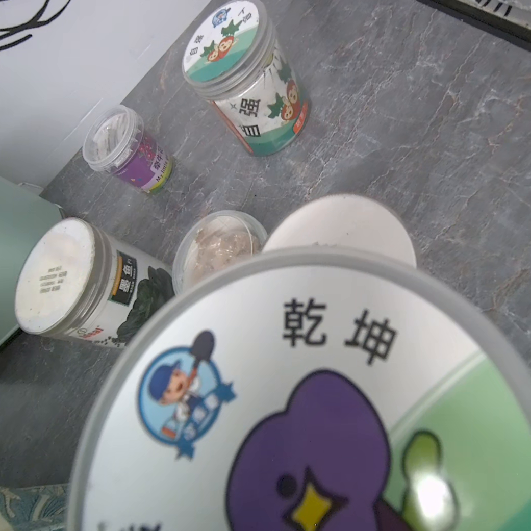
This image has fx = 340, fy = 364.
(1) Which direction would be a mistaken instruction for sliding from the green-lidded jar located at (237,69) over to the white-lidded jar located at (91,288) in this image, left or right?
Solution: Right.
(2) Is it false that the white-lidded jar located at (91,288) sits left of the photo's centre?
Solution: No.
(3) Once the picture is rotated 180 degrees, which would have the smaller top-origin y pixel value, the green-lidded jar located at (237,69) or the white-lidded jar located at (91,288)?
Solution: The white-lidded jar.
